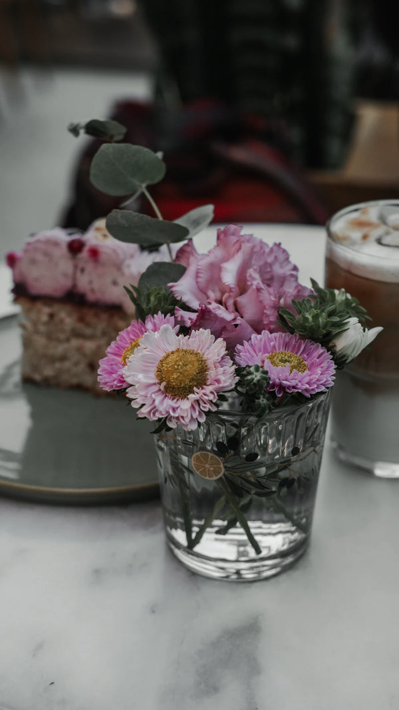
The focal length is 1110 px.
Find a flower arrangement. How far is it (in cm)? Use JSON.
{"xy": [222, 356], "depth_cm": 44.2}
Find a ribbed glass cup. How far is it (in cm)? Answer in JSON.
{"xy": [244, 491], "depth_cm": 47.1}
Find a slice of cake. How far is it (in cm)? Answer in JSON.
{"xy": [73, 302], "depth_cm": 63.7}
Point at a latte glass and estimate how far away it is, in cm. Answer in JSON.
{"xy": [380, 360], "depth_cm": 52.8}
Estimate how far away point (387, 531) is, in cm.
52.8
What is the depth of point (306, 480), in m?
0.488
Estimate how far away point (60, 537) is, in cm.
52.3
